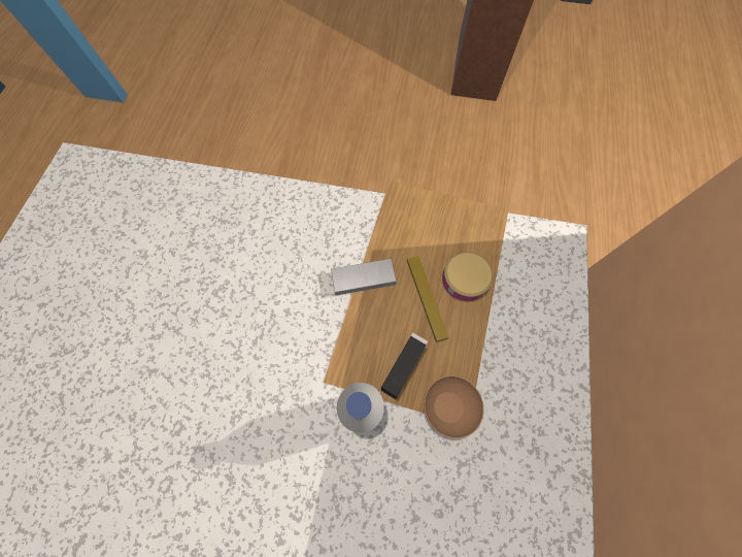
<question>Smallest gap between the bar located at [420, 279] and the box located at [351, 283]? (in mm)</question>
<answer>30 mm</answer>
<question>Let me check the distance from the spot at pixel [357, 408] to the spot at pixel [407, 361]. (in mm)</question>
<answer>157 mm</answer>
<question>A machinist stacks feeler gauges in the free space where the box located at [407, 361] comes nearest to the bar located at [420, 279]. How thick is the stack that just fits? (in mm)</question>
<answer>23 mm</answer>
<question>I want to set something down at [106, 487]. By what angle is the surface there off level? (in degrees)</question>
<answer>0 deg</answer>
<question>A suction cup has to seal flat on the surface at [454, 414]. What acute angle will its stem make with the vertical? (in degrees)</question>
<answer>1 deg</answer>
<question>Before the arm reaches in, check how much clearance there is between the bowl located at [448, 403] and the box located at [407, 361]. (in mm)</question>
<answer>35 mm</answer>
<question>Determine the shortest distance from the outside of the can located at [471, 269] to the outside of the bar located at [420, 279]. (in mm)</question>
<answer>26 mm</answer>
